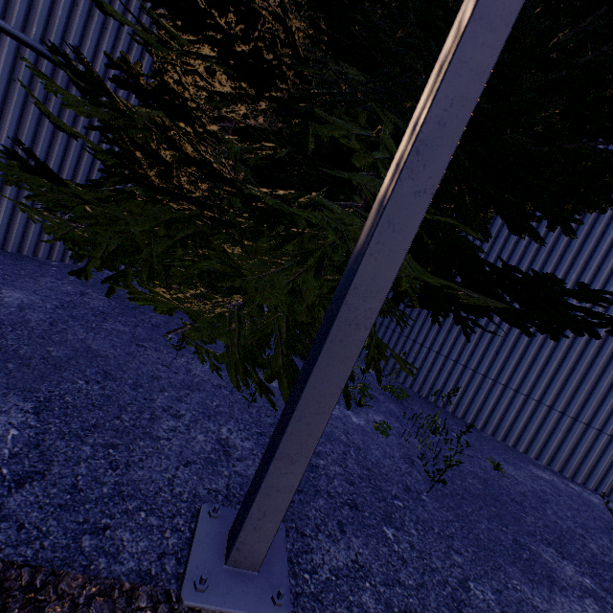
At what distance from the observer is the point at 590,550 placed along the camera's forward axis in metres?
3.29

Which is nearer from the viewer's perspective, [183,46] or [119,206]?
[183,46]

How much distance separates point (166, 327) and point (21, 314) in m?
1.55

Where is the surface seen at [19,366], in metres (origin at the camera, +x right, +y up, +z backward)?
(-2.22, -0.46, -2.38)

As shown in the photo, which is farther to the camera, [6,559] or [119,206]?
[119,206]

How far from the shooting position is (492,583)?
2.25 metres

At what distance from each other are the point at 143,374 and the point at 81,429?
0.93 meters

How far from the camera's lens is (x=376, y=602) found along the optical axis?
5.72ft

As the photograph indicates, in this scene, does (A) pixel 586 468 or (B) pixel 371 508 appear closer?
(B) pixel 371 508

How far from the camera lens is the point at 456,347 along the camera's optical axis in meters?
6.34

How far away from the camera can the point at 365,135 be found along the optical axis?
3.85m

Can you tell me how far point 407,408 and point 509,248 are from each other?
3.74 m

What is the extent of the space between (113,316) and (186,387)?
171 centimetres

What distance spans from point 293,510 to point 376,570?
626mm

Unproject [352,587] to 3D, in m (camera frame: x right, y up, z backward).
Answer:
(0.27, -1.62, -1.77)

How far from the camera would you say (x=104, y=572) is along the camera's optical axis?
1359 millimetres

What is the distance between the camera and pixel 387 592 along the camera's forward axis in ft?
6.01

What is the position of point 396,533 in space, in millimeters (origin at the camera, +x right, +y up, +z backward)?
(683, -1726, -2336)

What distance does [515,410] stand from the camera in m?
5.73

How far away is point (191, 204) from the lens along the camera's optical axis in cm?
374

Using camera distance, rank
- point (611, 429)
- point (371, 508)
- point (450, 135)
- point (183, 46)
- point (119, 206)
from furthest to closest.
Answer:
point (611, 429), point (119, 206), point (183, 46), point (371, 508), point (450, 135)

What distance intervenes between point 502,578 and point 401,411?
275 cm

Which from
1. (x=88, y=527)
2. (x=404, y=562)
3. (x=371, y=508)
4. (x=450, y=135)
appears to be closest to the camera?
(x=450, y=135)
